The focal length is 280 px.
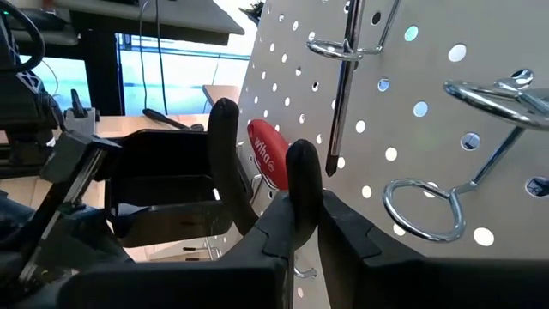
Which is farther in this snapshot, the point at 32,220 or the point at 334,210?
the point at 32,220

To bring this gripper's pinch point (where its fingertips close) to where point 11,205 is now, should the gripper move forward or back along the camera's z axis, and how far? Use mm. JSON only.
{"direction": "forward", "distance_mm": 73}

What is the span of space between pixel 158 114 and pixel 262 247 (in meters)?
0.686

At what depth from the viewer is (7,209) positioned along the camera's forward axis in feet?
0.582

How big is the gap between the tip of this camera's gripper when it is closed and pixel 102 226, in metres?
0.171

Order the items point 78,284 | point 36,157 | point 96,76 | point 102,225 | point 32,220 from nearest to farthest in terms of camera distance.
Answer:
1. point 78,284
2. point 32,220
3. point 102,225
4. point 36,157
5. point 96,76

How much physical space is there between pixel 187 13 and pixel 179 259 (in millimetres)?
673

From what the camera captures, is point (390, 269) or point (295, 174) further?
point (295, 174)

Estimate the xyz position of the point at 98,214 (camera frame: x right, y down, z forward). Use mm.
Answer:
(-130, 41, 196)

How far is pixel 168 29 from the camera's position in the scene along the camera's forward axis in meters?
0.712

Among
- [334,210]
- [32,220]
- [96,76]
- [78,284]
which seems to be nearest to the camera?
[78,284]

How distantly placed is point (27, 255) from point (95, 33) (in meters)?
0.699

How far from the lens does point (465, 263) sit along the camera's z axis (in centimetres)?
3.6

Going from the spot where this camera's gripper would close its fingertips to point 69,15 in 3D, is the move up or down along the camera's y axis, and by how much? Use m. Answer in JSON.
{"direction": "up", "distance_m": 0.352}

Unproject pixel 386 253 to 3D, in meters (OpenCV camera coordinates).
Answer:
(0.023, 0.021, 0.061)

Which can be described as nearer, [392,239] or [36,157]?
[392,239]

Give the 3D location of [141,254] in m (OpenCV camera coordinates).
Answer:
(-0.199, 0.141, 0.395)

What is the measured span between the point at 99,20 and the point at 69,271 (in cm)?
69.6

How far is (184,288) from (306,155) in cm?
6.9

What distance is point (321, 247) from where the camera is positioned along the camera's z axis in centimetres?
8.9

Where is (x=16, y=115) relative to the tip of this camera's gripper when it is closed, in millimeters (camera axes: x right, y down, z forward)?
(-380, -75, 276)

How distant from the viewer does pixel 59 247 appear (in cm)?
16.8

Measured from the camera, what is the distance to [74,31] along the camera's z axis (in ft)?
2.222

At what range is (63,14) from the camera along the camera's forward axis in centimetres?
66.5

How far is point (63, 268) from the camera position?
6.70 inches

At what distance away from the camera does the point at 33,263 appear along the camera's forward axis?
0.543 ft

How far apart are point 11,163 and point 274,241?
56.0 cm
